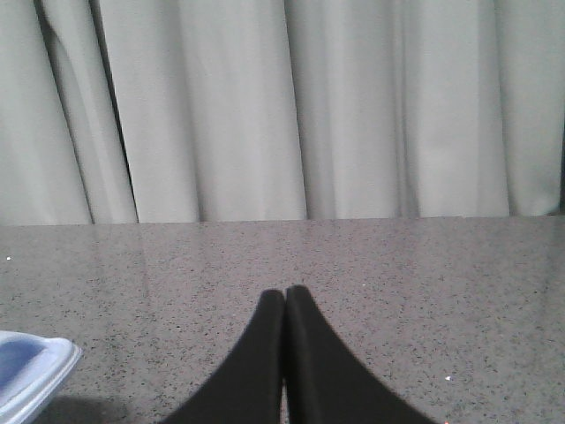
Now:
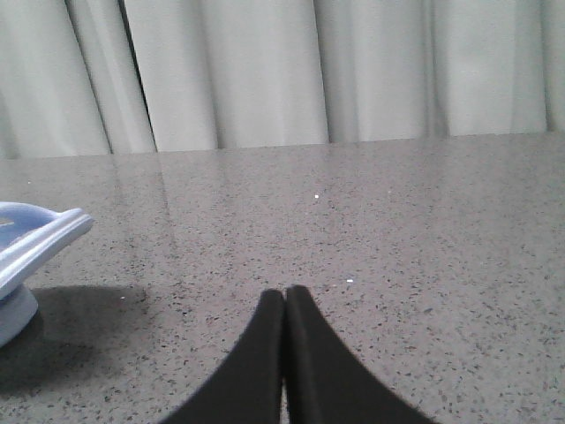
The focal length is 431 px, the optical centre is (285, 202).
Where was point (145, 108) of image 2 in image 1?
[128, 177]
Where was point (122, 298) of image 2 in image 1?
[103, 413]
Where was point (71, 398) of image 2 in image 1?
out of view
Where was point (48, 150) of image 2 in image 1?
[28, 217]
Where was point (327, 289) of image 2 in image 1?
hidden
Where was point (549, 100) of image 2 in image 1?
[511, 186]
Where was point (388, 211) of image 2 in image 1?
[363, 309]
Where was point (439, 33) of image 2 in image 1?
[409, 123]
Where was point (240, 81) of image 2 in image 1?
[223, 158]
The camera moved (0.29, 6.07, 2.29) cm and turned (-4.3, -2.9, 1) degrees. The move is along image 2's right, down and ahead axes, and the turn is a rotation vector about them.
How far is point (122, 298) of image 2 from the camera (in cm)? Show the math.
Same point in image 1: (103, 413)
Lens distortion: small
Corrected for the turn = (103, 413) rotated by (4.3, 2.9, -1) degrees = (137, 373)
Parallax in y = 373 - 298 = 75 px
Pixels from centre = 373 - 202 = 171 px
Depth = (focal length × move down - pixels from centre × move ahead) / parallax = (431 × 6.07 - 171 × 2.29) / 75 = (2616.17 - 391.59) / 75 = 2224.58 / 75 = 29.7 cm
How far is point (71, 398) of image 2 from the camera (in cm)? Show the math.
Same point in image 1: out of view, so can't triangulate
Depth by eye ≈ 21.7 cm
